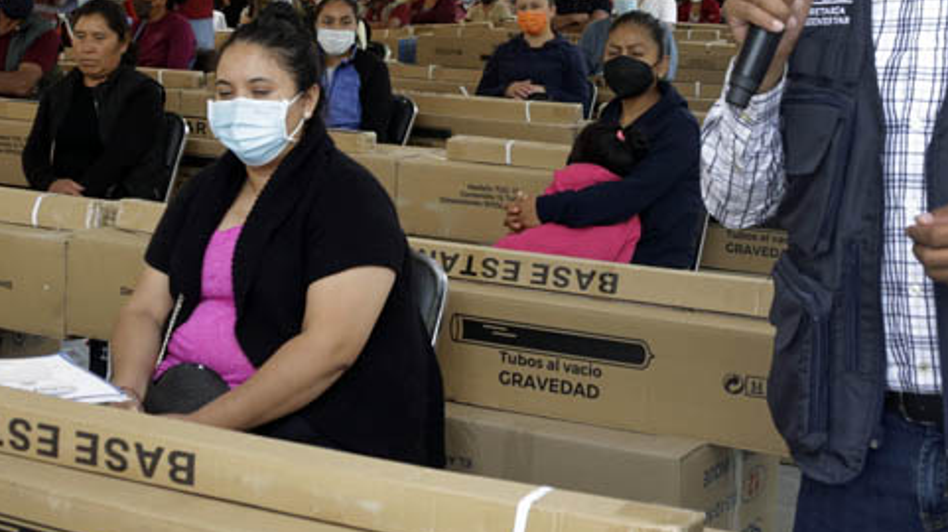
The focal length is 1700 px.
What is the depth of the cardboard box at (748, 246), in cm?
533.6
